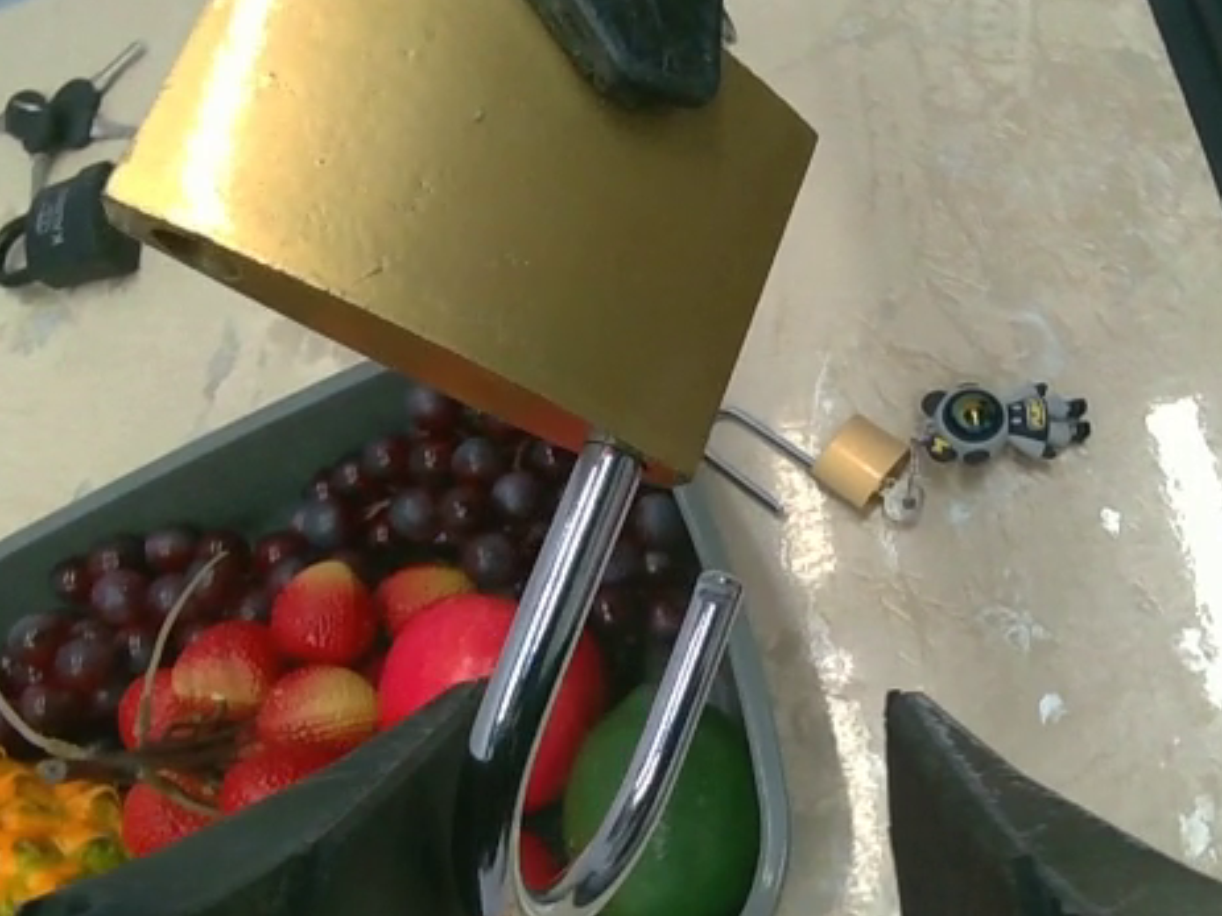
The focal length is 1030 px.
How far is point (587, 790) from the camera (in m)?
0.321
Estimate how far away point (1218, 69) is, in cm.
40.3
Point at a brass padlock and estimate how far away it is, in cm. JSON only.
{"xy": [376, 151], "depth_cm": 10.3}
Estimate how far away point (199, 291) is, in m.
0.505
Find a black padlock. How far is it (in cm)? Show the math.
Position in the image: (72, 244)
Edge pixels: (43, 190), (71, 287)
Size in the image = √((71 - 43)² + (287 - 190)²) = 101 px
Real size ≈ 5.1 cm
Depth = focal length · real size / size in the image = 1030 · 5.1 / 101 = 52.0 cm
